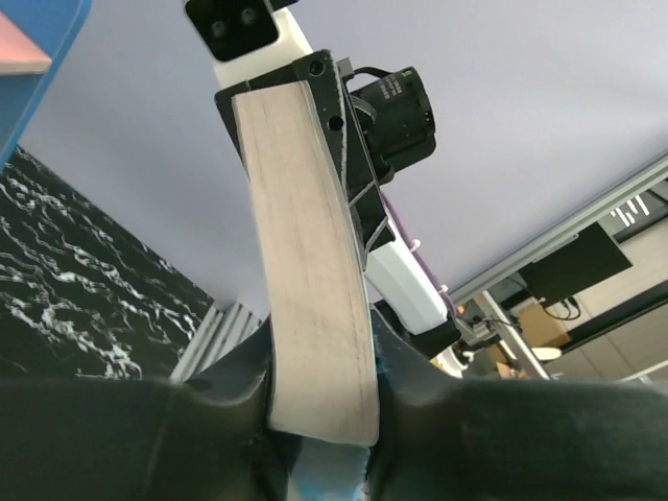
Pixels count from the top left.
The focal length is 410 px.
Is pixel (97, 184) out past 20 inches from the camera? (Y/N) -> Y
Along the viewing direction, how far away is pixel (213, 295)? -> 35.5 inches
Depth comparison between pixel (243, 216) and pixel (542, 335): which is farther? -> pixel (542, 335)
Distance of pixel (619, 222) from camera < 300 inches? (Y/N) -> Y
